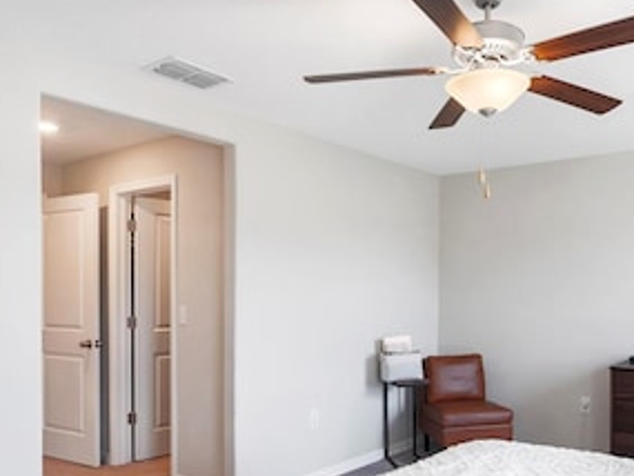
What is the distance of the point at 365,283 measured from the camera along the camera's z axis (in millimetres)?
4612

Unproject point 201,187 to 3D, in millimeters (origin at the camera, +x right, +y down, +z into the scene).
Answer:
(-725, -313, 4213)

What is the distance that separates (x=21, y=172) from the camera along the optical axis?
9.74 feet

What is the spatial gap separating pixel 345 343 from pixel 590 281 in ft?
6.46

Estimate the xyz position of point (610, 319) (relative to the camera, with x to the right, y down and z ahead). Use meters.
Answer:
(2.26, 0.62, 4.12)

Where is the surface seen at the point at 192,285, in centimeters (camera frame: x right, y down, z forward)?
(-81, 35, 427)

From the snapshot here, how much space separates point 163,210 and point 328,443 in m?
2.36

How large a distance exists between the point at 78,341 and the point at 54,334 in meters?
0.32

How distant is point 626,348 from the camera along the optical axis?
13.2 ft

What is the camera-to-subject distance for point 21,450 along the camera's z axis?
9.41 feet

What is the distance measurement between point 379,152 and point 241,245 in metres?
1.43

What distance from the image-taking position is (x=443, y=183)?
535 cm

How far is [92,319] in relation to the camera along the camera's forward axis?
491 centimetres

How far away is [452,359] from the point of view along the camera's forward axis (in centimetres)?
458

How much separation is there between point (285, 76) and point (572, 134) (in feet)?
6.56

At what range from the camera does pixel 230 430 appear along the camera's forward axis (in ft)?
12.1

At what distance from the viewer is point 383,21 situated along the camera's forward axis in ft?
7.92

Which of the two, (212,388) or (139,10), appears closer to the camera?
(139,10)

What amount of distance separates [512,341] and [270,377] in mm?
2102

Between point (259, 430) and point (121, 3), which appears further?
point (259, 430)

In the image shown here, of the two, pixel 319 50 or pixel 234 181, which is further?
pixel 234 181
